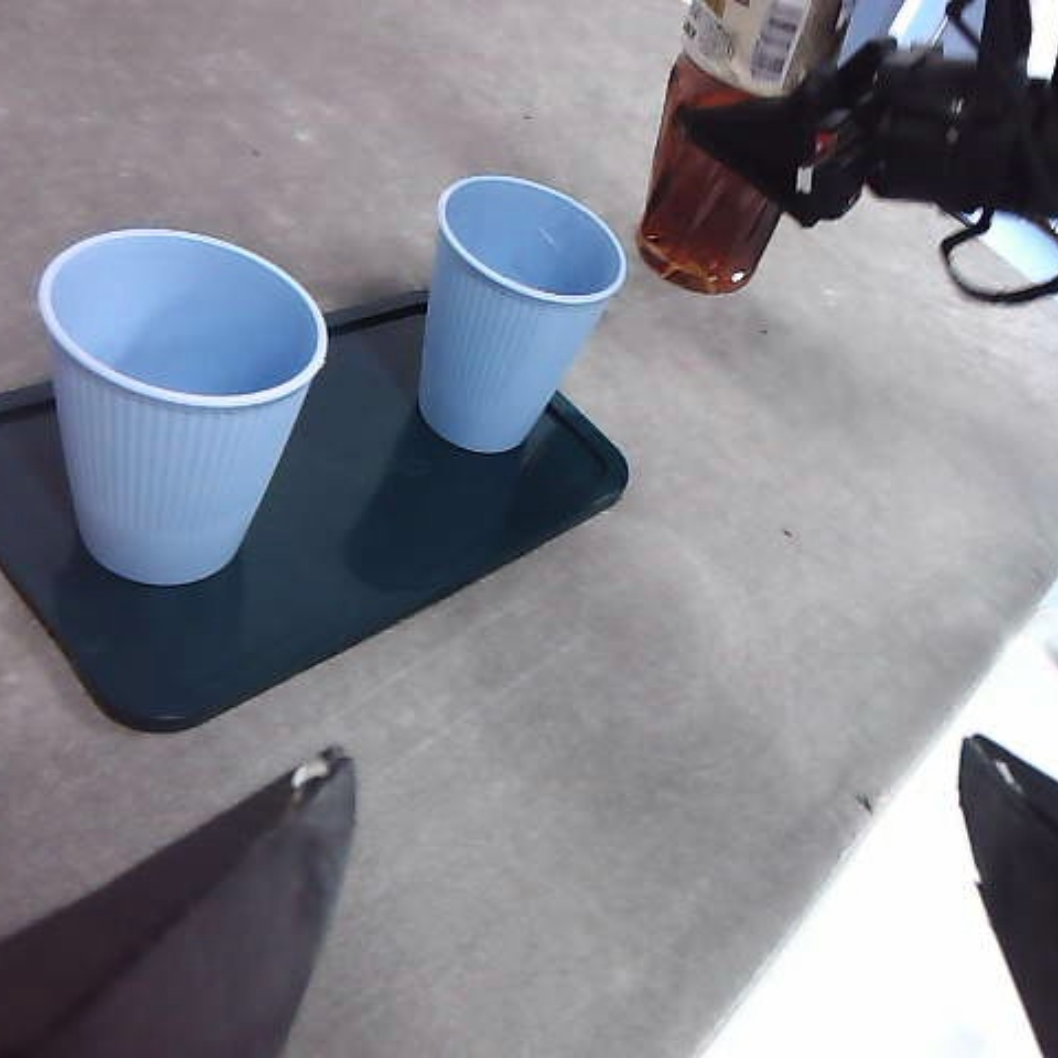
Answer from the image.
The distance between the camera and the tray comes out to 43.4 cm.
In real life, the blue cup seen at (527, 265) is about 12.2 cm long.
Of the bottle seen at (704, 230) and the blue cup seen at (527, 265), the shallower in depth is the blue cup.
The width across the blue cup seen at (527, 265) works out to 7.3 cm.
